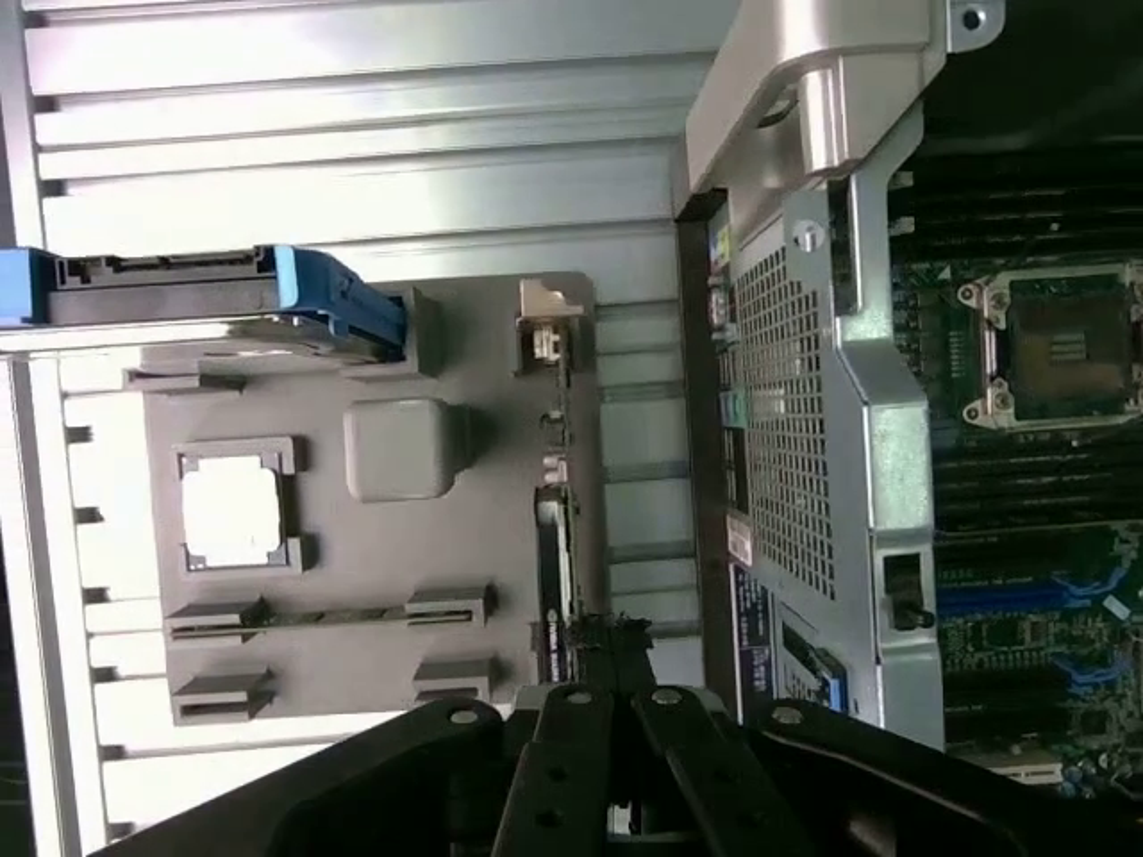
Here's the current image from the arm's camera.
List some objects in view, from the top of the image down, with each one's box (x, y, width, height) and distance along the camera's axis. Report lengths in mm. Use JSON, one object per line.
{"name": "silver metal computer case", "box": [673, 0, 332, 746], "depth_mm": 216}
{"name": "green motherboard", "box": [893, 257, 250, 543], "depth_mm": 326}

